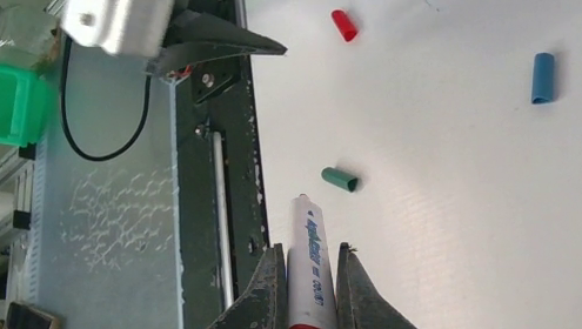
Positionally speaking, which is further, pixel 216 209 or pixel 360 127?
pixel 216 209

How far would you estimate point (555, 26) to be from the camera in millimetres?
320

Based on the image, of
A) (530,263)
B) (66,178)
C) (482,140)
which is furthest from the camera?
(66,178)

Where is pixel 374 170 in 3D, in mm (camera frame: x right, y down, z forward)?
(65, 5, 389)

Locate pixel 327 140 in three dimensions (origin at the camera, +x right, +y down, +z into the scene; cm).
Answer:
(3.2, -2.0, 43.0)

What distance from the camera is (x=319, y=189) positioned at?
423 mm

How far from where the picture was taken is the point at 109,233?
2.086 feet

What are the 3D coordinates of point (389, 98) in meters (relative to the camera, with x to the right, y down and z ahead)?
(0.078, -0.051, 0.396)

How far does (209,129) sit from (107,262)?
0.732ft

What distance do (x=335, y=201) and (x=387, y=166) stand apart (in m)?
0.054

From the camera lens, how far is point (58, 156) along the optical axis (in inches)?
31.56

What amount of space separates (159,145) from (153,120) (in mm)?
41

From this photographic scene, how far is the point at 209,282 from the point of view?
1.579 feet

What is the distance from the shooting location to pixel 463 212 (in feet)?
1.081

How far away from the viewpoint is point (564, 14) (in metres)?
0.317

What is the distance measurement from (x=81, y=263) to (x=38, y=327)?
0.111 meters

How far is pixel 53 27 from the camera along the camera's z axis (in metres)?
0.901

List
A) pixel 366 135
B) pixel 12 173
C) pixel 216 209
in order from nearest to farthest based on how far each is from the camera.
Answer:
pixel 366 135, pixel 216 209, pixel 12 173

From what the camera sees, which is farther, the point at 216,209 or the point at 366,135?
the point at 216,209

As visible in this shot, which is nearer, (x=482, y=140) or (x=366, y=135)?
(x=482, y=140)

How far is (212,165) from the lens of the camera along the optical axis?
0.525 m

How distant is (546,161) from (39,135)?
2.637ft

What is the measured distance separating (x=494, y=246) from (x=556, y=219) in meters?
0.041
